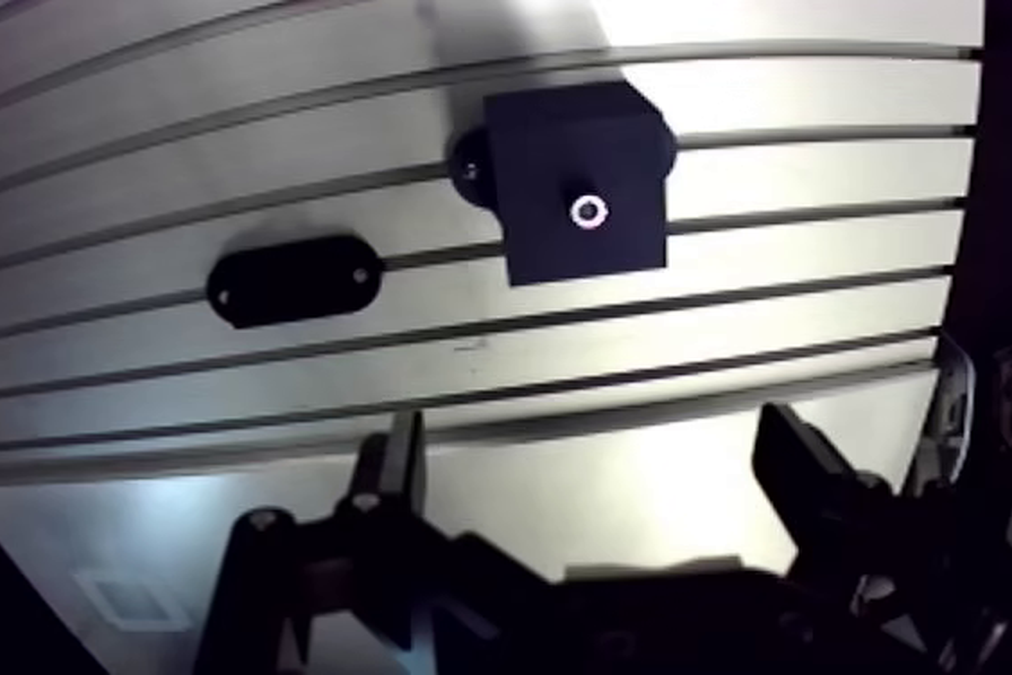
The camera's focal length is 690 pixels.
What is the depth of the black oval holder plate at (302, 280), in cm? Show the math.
Real span ≈ 4.3 cm
Opposite edges: (289, 244), (301, 320)
Span in pixels = √((301 − 289)² + (320 − 244)²) = 77 px
Distance from the camera = focal length × real span / span in pixels = 690 × 4.3 / 77 = 38.5 cm
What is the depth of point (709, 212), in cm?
36.7
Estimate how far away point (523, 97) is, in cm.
31.7
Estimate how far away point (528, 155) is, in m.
0.279
